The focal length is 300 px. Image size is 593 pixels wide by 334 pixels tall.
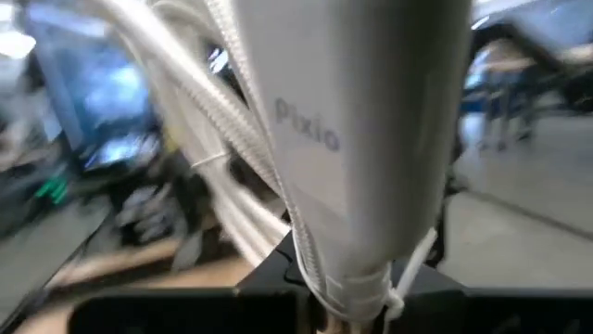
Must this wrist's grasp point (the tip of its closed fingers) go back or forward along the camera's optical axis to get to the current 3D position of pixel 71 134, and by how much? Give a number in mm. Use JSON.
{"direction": "forward", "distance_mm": 875}

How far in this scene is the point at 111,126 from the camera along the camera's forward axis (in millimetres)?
1104

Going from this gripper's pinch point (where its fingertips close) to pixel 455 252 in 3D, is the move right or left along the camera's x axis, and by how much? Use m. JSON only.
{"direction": "right", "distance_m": 1.025}

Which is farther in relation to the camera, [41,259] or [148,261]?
[41,259]

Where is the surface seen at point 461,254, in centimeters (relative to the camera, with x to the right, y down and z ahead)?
(106.7, 55.2, 195.1)

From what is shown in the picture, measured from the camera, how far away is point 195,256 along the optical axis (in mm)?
670

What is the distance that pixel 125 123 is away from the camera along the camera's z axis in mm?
1152

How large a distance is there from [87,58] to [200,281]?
0.949 m

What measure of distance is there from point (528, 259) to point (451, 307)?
229.5 cm

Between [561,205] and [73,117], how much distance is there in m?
3.127

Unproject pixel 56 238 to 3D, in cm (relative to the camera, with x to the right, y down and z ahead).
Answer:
(-268.2, 75.7, 327.7)

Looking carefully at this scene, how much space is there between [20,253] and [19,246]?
0.264 m

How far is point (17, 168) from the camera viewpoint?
375.5 centimetres

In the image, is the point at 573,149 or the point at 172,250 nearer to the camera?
the point at 172,250

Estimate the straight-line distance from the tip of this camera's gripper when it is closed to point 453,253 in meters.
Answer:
2.190

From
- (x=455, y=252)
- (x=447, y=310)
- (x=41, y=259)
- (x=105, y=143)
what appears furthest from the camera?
(x=41, y=259)

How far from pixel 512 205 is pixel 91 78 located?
292.2 cm

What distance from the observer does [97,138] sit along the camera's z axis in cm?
105.8

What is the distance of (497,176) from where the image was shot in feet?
9.889

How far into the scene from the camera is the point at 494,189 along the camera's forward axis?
2.751 m

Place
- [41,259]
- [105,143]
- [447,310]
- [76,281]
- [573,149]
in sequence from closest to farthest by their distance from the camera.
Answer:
[447,310]
[76,281]
[105,143]
[41,259]
[573,149]

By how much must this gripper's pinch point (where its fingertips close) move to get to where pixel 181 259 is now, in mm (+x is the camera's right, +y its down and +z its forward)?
(-274, 180, 561)

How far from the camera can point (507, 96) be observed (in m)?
3.499

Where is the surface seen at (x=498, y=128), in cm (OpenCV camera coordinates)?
(247.7, -51.9, 370.2)

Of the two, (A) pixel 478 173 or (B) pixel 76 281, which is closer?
(B) pixel 76 281

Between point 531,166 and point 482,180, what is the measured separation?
63.4 cm

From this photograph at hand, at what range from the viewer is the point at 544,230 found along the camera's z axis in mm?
2060
